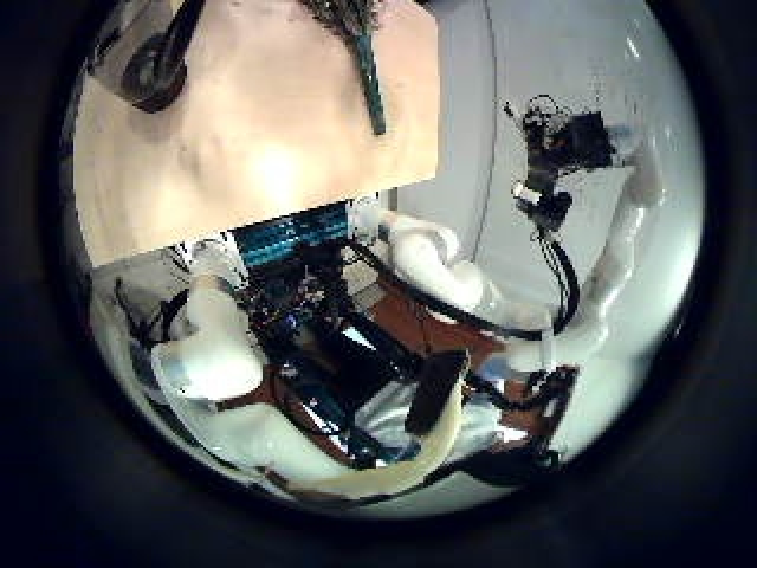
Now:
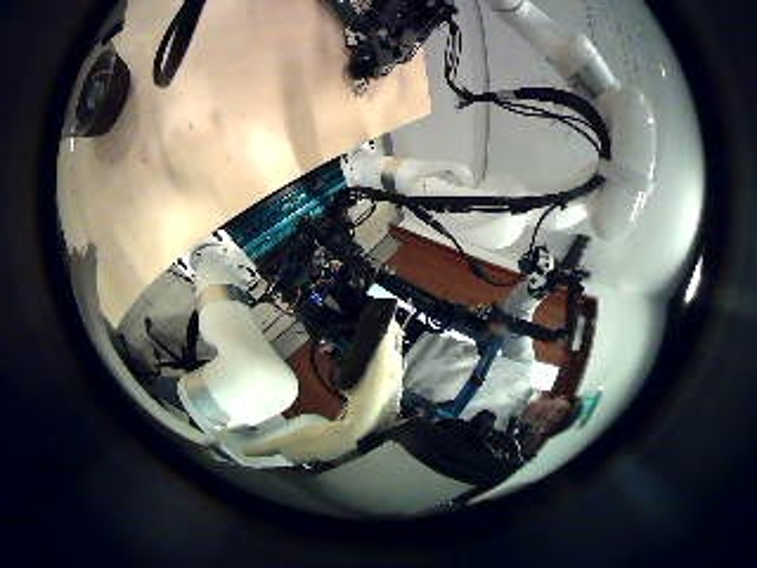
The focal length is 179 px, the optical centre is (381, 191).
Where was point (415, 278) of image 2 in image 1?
[393, 330]
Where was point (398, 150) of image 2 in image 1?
[400, 203]
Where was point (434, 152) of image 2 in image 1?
[434, 210]
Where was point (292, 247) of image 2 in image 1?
[284, 267]
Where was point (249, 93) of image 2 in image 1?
[286, 127]
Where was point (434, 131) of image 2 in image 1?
[437, 190]
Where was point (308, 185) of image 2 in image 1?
[314, 218]
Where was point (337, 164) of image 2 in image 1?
[343, 206]
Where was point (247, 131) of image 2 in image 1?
[276, 158]
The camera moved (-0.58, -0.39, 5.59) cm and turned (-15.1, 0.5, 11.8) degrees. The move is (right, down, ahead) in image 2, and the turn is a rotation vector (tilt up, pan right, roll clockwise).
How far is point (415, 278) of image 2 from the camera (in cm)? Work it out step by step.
In image 1: (393, 330)
Lens distortion: too large to triangulate
Depth ≈ 147.5 cm
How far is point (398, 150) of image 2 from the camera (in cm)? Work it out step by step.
In image 1: (400, 203)
Lens distortion: small
Without the rotation = (400, 203) rotated by (15.1, -0.5, -11.8) degrees = (396, 152)
Parallax in x = 396 - 398 = -2 px, too small to triangulate
Depth ≈ 152.9 cm
